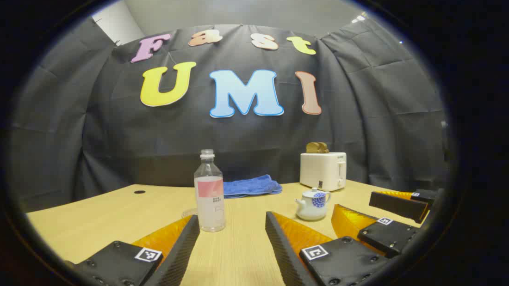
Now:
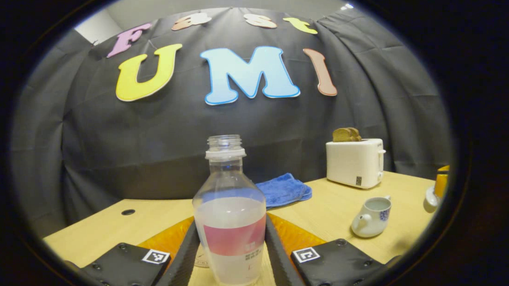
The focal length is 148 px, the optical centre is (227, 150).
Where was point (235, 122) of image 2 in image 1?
[230, 132]
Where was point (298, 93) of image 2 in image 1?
[281, 112]
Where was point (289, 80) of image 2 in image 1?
[277, 101]
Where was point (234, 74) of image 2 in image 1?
[233, 94]
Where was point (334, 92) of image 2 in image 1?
[317, 111]
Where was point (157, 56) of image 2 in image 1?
[176, 71]
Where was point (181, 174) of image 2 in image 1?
[185, 167]
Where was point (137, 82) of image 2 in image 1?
[159, 91]
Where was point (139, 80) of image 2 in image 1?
[160, 90]
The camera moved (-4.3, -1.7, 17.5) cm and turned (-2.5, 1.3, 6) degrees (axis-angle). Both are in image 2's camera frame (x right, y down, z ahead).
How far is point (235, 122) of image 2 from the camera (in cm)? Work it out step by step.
In image 1: (230, 132)
Lens distortion: too large to triangulate
Depth ≈ 50.0 cm
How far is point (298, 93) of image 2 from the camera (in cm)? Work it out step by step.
In image 1: (281, 112)
Lens distortion: too large to triangulate
Depth ≈ 49.3 cm
